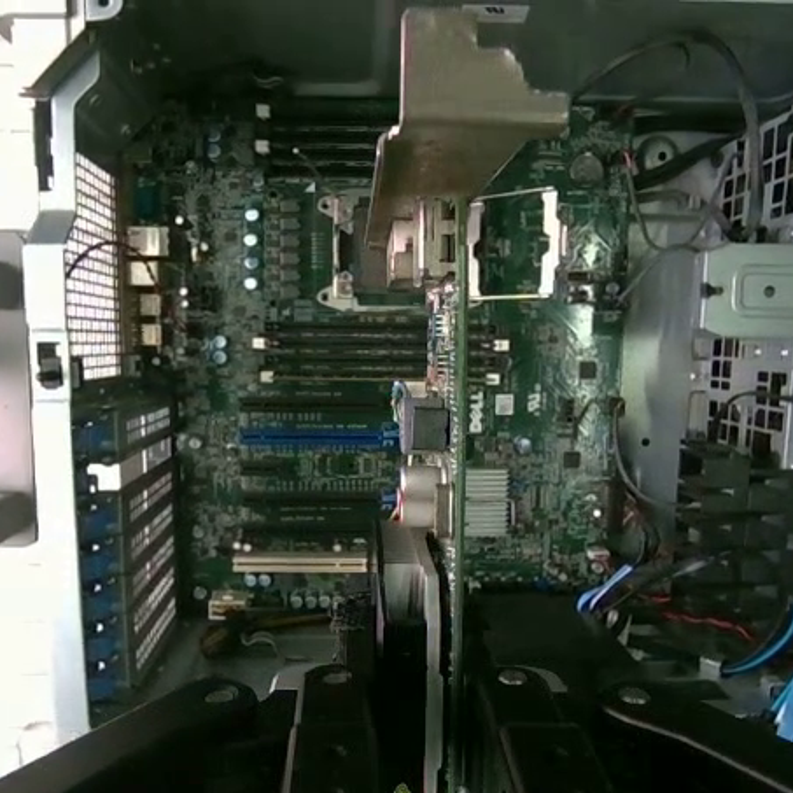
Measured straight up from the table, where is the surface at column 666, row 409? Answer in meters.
Roughly 0.000 m.
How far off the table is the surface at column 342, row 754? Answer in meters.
Roughly 0.377 m.
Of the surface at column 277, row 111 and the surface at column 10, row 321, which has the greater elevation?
The surface at column 277, row 111.
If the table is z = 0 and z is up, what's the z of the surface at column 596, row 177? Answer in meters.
Roughly 0.018 m.
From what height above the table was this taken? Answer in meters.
Roughly 0.455 m.
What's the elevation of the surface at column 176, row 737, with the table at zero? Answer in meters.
Roughly 0.372 m.
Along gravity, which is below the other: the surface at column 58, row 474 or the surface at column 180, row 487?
The surface at column 180, row 487.
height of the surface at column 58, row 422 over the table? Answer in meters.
Roughly 0.166 m.
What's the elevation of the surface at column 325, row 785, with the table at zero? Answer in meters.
Roughly 0.385 m.
